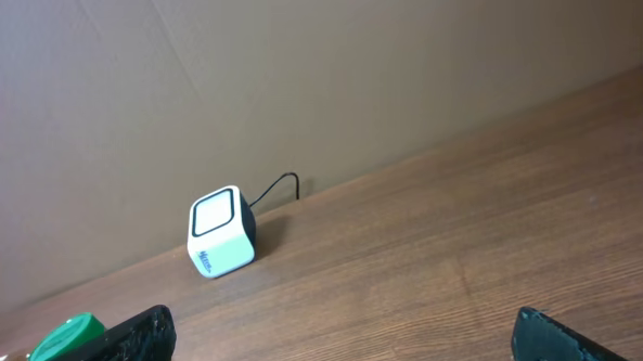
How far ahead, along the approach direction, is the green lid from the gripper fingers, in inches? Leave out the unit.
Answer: 8.2
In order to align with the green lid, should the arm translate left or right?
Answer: left
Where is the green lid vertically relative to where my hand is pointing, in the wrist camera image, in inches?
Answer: 8.4 down
